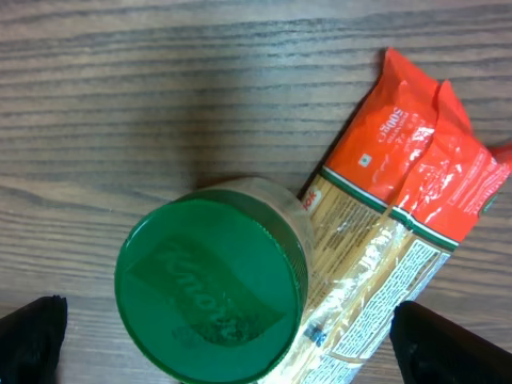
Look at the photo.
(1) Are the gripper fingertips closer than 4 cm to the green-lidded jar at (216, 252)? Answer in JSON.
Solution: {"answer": true}
